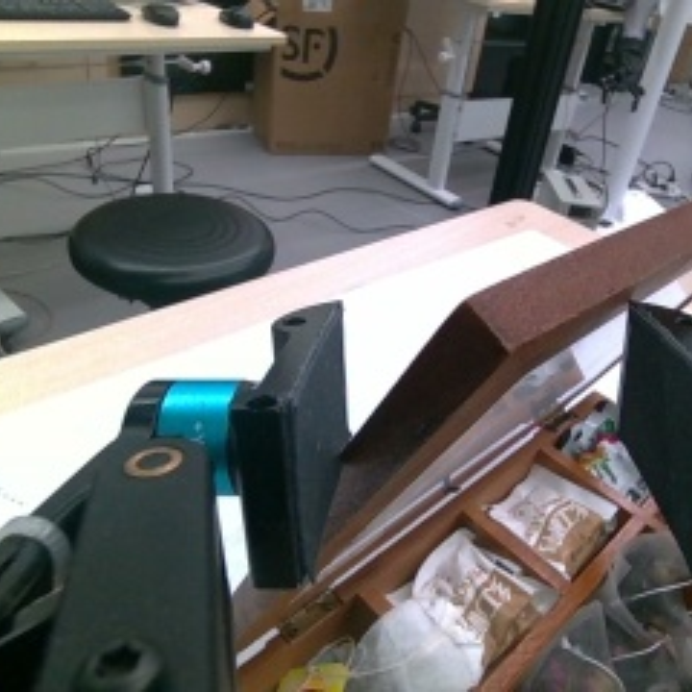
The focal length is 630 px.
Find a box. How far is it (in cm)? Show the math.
Pixel: (324, 79)
Edge pixels: (258, 77), (393, 77)
Span in pixels = 393 − 258 = 135 px
Physical span ≈ 54.2 cm
Distance from the camera = focal length × physical span ÷ span in pixels = 630 × 54.2 ÷ 135 = 252.9 cm
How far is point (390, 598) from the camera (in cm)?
25.3
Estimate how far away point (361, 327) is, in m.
0.479
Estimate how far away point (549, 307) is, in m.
0.090
